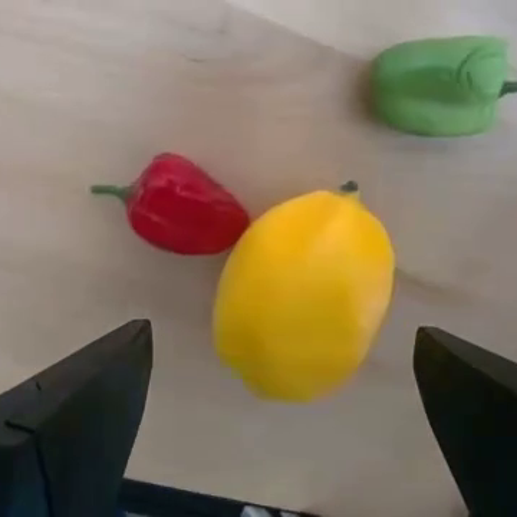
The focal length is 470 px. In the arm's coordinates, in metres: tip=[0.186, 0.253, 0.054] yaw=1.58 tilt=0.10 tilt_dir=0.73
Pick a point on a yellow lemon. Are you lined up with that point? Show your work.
Yellow lemon: pixel (303, 293)
Where the gripper would land: (283, 312)
Error right in the picture ≈ 0.005 m
Error up in the picture ≈ 0.004 m
Picture right, in the arm's axes = (cos(yaw), sin(yaw)) = (cos(1.58), sin(1.58)) = (-0.009, 1.000)
Picture up, in the arm's axes = (-sin(yaw), cos(yaw)) = (-1.000, -0.009)
Move = error right * picture right + error up * picture up = 0.005 * (-0.009, 1.000) + 0.004 * (-1.000, -0.009) = (-0.004, 0.005) m
Goal = tip + move = (0.186, 0.253) + (-0.004, 0.005) = (0.182, 0.258) m
Distance to move = sqrt((-0.004)^2 + 0.005^2) = 0.006 m
Lined up (within 0.02 m)? 0.006 < 0.02, so yes
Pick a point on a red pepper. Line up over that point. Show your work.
Red pepper: pixel (174, 206)
Where the gripper would land: (283, 312)
Error right in the picture ≈ -0.029 m
Error up in the picture ≈ 0.020 m
Picture right, in the arm's axes = (cos(yaw), sin(yaw)) = (cos(1.58), sin(1.58)) = (-0.009, 1.000)
Picture up, in the arm's axes = (-sin(yaw), cos(yaw)) = (-1.000, -0.009)
Move = error right * picture right + error up * picture up = -0.029 * (-0.009, 1.000) + 0.020 * (-1.000, -0.009) = (-0.020, -0.029) m
Goal = tip + move = (0.186, 0.253) + (-0.020, -0.029) = (0.166, 0.224) m
Distance to move = sqrt((-0.020)^2 + (-0.029)^2) = 0.035 m
Lined up before the move (within 0.02 m)? 0.035 >= 0.02, so no
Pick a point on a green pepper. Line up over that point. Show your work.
Green pepper: pixel (443, 86)
Where the gripper would land: (283, 312)
Error right in the picture ≈ 0.044 m
Error up in the picture ≈ 0.053 m
Picture right, in the arm's axes = (cos(yaw), sin(yaw)) = (cos(1.58), sin(1.58)) = (-0.009, 1.000)
Picture up, in the arm's axes = (-sin(yaw), cos(yaw)) = (-1.000, -0.009)
Move = error right * picture right + error up * picture up = 0.044 * (-0.009, 1.000) + 0.053 * (-1.000, -0.009) = (-0.053, 0.044) m
Goal = tip + move = (0.186, 0.253) + (-0.053, 0.044) = (0.133, 0.297) m
Distance to move = sqrt((-0.053)^2 + 0.044^2) = 0.069 m
Lined up before the move (within 0.02 m)? 0.069 >= 0.02, so no
